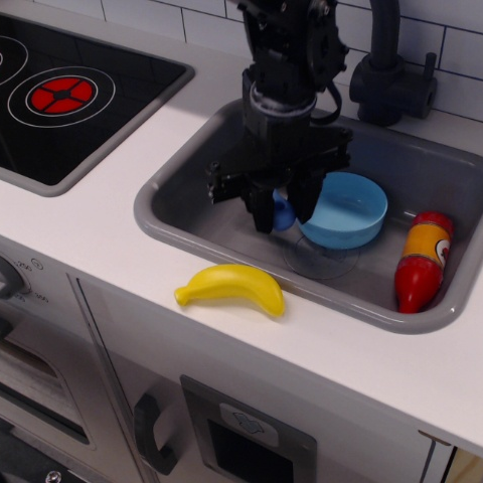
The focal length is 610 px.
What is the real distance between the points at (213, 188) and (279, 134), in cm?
6.0
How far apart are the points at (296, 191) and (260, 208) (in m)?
0.04
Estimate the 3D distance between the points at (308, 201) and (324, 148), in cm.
4.4
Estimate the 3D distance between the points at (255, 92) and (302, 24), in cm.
6.3
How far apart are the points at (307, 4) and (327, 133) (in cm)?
11.8
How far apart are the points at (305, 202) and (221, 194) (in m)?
0.06
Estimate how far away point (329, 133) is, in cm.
41.5
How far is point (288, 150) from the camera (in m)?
0.39
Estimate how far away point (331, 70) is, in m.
0.36
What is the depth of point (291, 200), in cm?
45.6
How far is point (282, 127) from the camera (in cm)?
37.2
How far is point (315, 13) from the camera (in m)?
0.31
